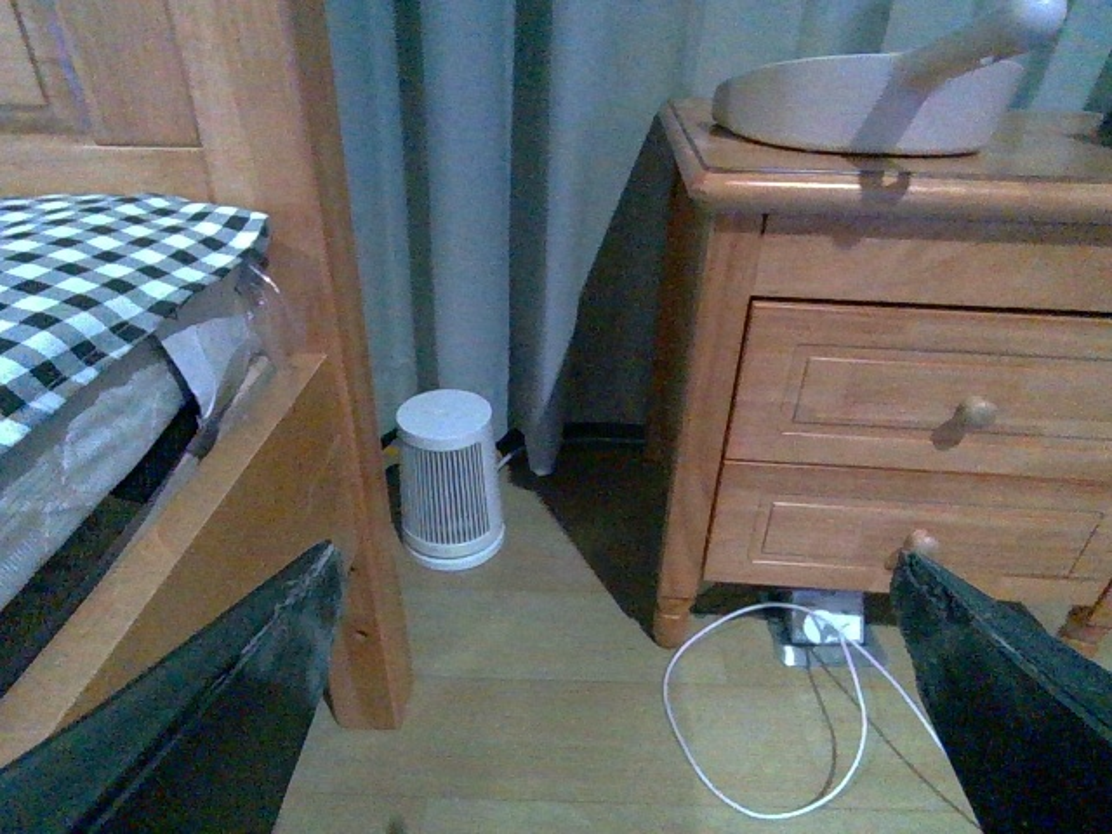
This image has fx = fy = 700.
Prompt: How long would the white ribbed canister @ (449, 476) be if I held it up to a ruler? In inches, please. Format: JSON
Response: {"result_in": 9}

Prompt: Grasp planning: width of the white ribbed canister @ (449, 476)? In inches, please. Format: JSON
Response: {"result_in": 5}

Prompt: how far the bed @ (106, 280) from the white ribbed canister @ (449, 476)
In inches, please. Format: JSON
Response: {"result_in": 21}

